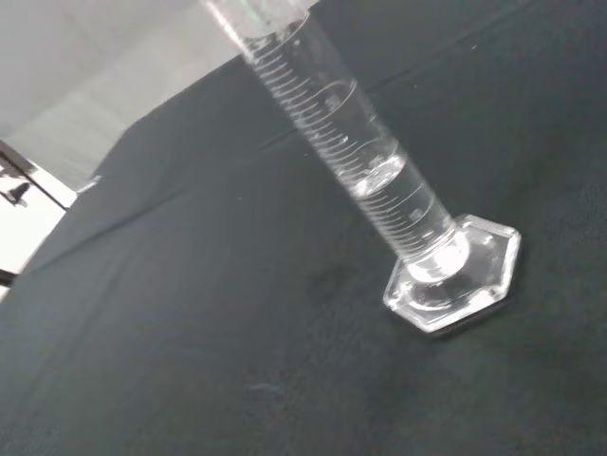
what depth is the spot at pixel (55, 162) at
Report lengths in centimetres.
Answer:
Approx. 224.1 centimetres
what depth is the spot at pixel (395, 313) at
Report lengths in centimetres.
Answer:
Approx. 26.0 centimetres
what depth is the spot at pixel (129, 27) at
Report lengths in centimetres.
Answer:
Approx. 179.4 centimetres
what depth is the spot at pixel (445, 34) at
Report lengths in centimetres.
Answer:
Approx. 43.7 centimetres
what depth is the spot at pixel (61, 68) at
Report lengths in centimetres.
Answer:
Approx. 191.4 centimetres
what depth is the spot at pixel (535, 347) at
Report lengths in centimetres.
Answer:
Approx. 20.6 centimetres
